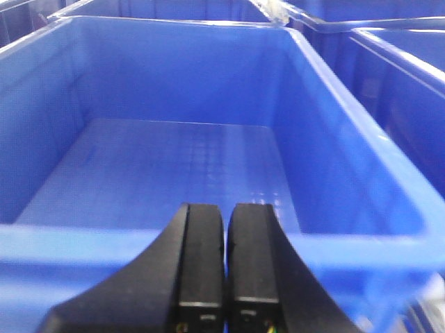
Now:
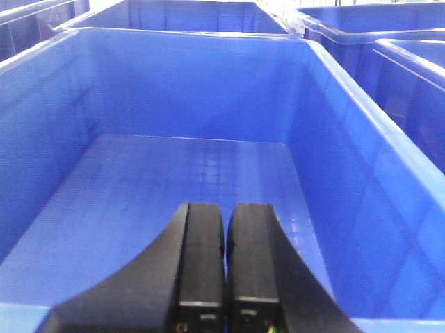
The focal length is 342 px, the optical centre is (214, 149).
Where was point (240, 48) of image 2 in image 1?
[226, 36]
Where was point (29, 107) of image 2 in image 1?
[28, 90]
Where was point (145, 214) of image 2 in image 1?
[138, 191]
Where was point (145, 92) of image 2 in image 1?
[136, 78]
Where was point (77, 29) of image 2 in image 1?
[71, 17]
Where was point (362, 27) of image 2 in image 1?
[342, 16]
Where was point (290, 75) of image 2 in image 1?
[273, 61]
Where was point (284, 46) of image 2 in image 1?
[267, 34]
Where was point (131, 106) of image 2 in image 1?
[123, 92]
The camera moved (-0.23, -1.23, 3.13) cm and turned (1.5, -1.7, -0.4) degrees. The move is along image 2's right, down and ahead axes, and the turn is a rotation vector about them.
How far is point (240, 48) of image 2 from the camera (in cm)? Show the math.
Match in image 1: (226, 36)
Lens distortion: small
Without the rotation = (226, 36) rotated by (-1.5, 1.7, 0.4) degrees = (237, 46)
Disparity in x = 237 - 240 = -3 px, too small to triangulate
Depth ≈ 46.5 cm
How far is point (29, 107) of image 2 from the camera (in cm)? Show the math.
Match in image 1: (28, 90)
Lens distortion: small
Without the rotation = (28, 90) rotated by (-1.5, 1.7, 0.4) degrees = (42, 99)
Disparity in x = 42 - 29 = 13 px
Pixels from centre = 42 - 214 = -172 px
Depth = (focal length * move right - pixels from centre * move ahead) / disparity = (342 * (-0.23) - (-172) * 3.13) / 13 = (-78.66 - (-538.36)) / 13 = 459.7 / 13 = 35.4 cm
